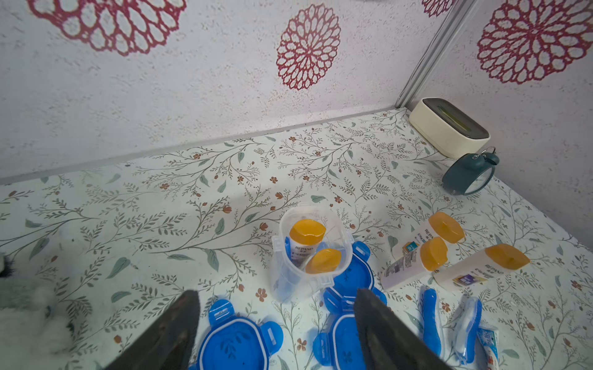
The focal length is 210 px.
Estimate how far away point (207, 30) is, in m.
0.35
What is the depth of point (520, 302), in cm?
37.4
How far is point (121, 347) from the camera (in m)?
0.25
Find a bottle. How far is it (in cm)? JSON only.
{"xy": [497, 261], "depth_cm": 28.5}
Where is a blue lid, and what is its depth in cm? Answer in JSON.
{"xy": [239, 344], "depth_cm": 26.5}
